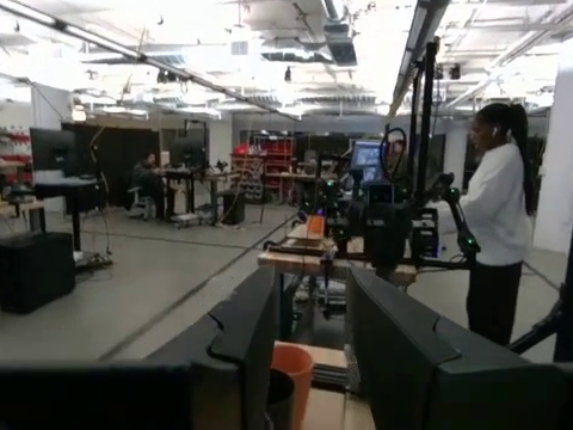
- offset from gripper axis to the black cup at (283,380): 1 centimetre left, 27 centimetres down
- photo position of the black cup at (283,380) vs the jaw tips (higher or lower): lower
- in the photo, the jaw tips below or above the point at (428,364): above
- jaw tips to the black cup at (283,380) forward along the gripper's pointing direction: 26 centimetres
